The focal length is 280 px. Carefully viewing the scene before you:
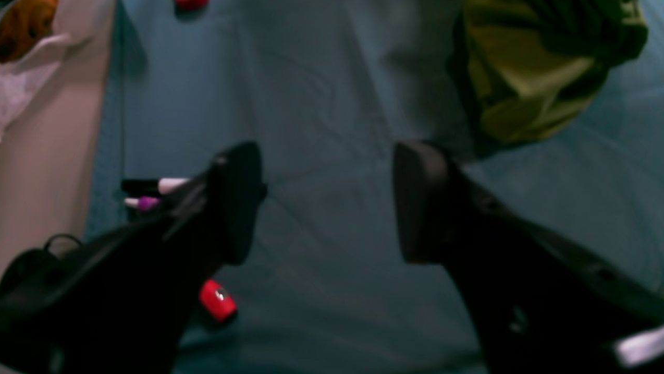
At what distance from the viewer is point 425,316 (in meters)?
0.215

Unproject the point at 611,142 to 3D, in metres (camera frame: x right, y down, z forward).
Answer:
(0.251, -0.040, 0.246)

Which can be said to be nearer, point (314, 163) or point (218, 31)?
point (314, 163)

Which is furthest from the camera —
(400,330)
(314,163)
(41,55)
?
(41,55)

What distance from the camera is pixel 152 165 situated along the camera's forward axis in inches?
11.82

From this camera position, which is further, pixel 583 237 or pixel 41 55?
pixel 41 55

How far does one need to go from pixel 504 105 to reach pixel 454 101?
5.5 cm

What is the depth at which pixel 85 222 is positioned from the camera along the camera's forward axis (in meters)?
0.283

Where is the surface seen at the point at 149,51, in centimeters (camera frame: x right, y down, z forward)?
(-23.3, -17.3, 36.6)

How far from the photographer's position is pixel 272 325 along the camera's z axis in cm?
22.7

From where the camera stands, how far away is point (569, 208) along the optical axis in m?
0.231

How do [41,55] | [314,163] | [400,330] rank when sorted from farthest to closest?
[41,55] → [314,163] → [400,330]

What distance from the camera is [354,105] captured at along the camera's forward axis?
0.299 metres

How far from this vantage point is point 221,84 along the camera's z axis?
33.3cm

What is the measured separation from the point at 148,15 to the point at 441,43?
0.390 meters

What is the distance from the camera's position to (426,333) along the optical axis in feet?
0.692

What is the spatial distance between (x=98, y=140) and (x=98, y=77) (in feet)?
0.336

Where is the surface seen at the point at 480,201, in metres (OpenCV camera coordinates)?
(0.040, 0.004, 0.076)

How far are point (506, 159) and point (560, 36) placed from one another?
0.365 feet

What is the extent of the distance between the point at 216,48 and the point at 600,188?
42.8 cm

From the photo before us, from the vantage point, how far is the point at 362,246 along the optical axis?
0.242m

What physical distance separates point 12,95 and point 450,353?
1.800 ft

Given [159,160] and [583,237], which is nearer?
[583,237]
